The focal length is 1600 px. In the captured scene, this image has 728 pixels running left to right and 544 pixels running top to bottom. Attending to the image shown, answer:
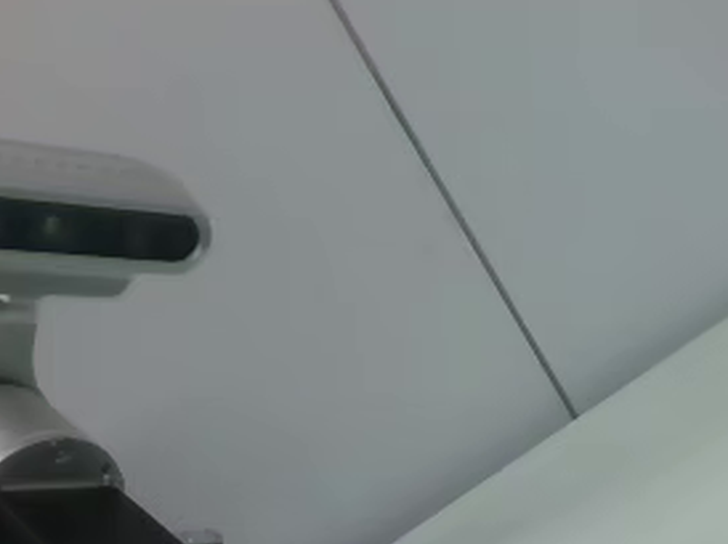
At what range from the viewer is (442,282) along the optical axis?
906 millimetres

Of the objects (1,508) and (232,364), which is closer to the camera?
(1,508)

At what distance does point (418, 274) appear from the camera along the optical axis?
2.960 ft

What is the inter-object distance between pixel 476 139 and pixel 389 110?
5.3 cm

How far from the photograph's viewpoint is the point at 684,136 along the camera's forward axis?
93.0cm

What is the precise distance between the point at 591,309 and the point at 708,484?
0.22 meters

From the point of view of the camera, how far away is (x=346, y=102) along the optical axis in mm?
885

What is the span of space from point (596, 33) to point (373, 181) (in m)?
0.15

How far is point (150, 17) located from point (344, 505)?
285 mm

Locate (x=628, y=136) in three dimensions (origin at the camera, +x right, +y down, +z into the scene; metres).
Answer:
(0.152, -0.078, 0.923)

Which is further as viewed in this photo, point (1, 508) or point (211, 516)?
point (211, 516)

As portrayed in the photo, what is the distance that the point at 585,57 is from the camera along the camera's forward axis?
913mm

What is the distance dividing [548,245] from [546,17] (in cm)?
12.8

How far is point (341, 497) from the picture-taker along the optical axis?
902mm

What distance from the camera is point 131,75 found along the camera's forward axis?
0.86 meters

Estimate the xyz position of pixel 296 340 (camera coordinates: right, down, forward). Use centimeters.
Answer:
(-3.7, 3.8, 88.9)

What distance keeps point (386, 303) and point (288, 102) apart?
0.12 meters

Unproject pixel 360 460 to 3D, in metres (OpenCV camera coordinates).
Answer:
(-0.002, 0.106, 0.903)

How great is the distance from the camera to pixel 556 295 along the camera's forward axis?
92.1cm

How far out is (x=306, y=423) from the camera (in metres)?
0.89

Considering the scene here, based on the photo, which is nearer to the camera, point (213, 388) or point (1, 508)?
point (1, 508)
